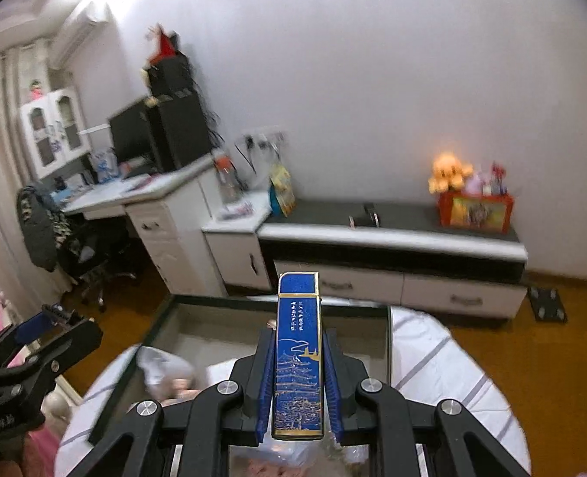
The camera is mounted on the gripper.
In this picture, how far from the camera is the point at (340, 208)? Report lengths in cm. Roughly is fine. around 127 centimetres
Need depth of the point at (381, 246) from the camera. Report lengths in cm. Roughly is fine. around 99 centimetres
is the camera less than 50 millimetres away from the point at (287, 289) no
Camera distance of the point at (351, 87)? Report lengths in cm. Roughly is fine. around 104 centimetres
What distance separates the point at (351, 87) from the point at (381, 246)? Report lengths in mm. around 719 millimetres
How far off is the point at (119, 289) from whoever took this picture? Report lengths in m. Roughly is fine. around 1.71 metres
